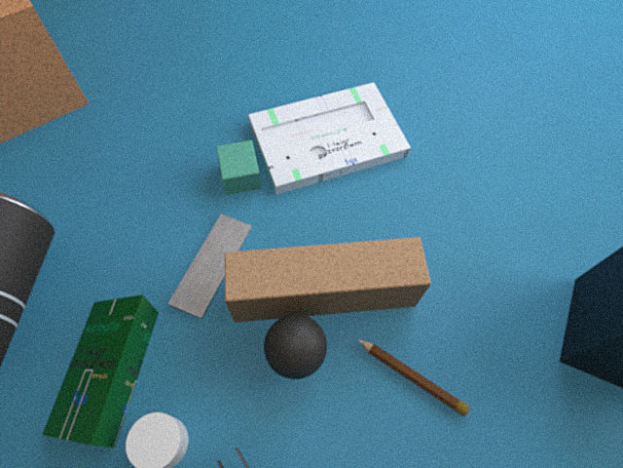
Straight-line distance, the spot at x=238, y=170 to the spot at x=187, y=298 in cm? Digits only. 10.9
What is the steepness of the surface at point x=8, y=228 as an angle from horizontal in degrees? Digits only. 50
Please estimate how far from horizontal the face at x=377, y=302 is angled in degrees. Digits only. 90
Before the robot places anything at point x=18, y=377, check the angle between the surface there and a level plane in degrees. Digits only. 0
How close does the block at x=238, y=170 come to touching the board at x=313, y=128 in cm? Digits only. 0.7
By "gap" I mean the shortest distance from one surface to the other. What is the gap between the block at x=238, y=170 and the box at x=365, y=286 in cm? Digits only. 7.6
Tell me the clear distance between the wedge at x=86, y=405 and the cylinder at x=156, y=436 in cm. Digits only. 1.3
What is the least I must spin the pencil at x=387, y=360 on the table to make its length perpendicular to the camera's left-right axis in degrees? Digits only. 58
